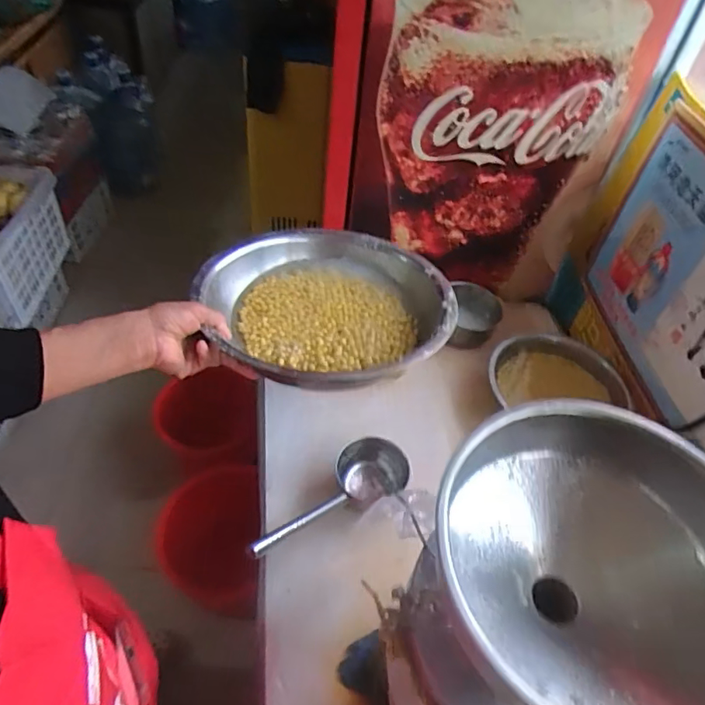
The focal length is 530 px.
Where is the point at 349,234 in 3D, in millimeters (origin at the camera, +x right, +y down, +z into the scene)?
(-5, -172, 773)

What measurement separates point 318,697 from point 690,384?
904 mm

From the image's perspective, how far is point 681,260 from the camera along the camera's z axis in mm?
1161

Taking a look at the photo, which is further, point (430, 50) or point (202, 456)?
point (202, 456)

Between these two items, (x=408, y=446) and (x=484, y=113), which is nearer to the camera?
(x=484, y=113)

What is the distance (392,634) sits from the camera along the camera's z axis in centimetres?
50.4

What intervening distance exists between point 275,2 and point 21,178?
3.906 feet

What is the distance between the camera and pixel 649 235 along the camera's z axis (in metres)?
1.296

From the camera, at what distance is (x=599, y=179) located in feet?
4.455

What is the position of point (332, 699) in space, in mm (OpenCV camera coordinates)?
(-31, 547, 834)

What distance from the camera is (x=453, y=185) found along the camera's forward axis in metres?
1.258

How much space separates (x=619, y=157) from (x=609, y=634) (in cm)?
119.4

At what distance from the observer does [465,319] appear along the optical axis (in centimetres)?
135.9

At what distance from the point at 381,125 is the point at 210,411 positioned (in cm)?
85.6

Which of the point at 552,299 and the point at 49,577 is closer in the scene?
the point at 49,577

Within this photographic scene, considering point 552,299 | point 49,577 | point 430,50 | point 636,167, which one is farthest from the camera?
point 552,299

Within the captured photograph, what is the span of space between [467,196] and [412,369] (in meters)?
0.439

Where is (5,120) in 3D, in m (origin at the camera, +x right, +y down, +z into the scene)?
(-1.292, -0.864, 1.974)

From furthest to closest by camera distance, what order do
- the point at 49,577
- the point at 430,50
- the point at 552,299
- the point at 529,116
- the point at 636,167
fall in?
the point at 552,299, the point at 636,167, the point at 529,116, the point at 430,50, the point at 49,577

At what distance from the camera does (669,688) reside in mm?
416

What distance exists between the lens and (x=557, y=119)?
1145mm

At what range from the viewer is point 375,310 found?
713mm

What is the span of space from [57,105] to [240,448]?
175.3 cm
